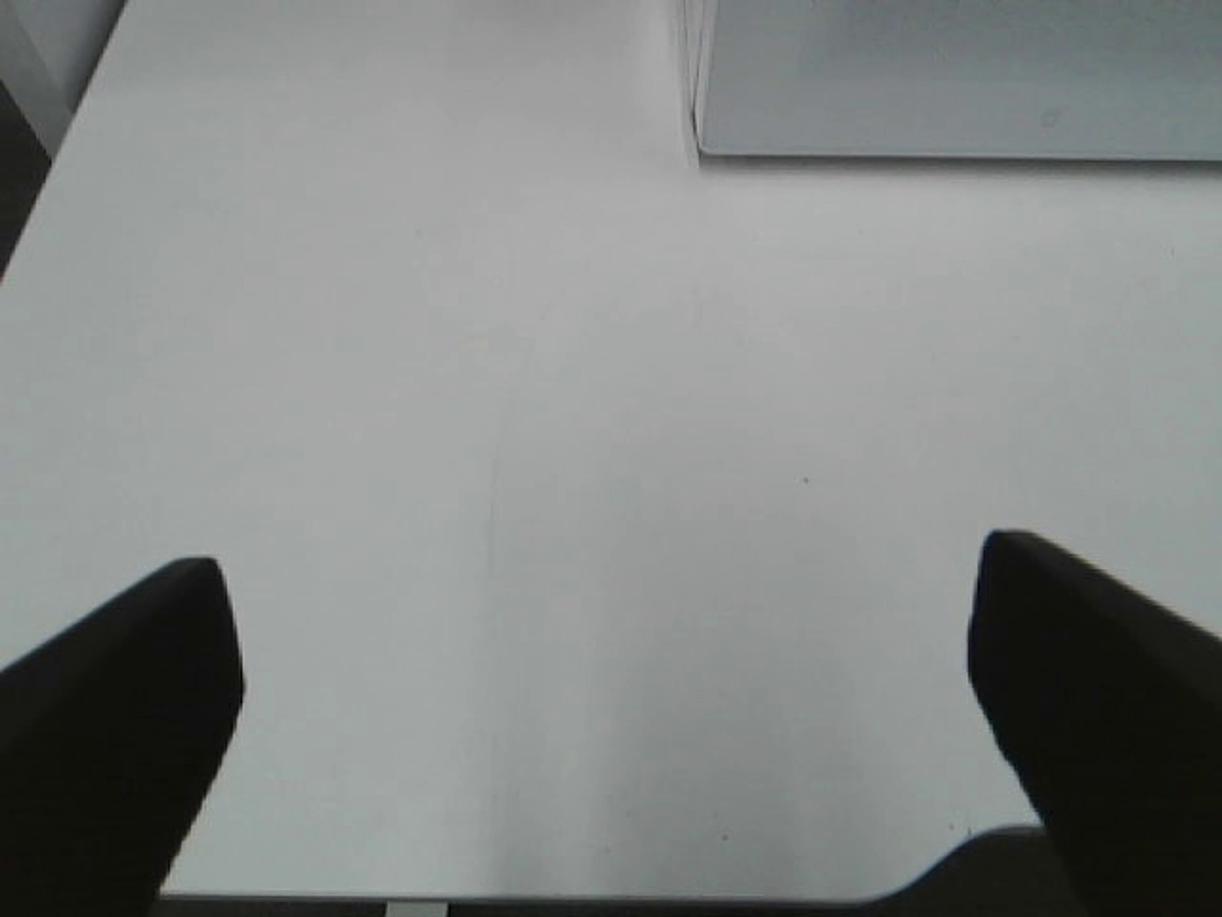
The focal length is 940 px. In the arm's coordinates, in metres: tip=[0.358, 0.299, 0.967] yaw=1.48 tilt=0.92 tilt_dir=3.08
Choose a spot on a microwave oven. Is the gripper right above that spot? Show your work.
Microwave oven: pixel (955, 79)
Spot straight below the gripper: (609, 877)
Gap right in the image ≈ 0.166 m
Gap up in the image ≈ 0.347 m
Image right, in the arm's axes = (cos(yaw), sin(yaw)) = (cos(1.48), sin(1.48)) = (0.091, 0.996)
Image up, in the arm's axes = (-sin(yaw), cos(yaw)) = (-0.996, 0.091)
Move = gap right · image right + gap up · image up = 0.166 · (0.091, 0.996) + 0.347 · (-0.996, 0.091) = (-0.331, 0.197) m
New position = tip + move = (0.358, 0.299) + (-0.331, 0.197) = (0.027, 0.496) m
Length of the move = √((-0.331)² + 0.197²) = 0.385 m
Lined up (within 0.02 m)? 0.385 ≥ 0.02, so no
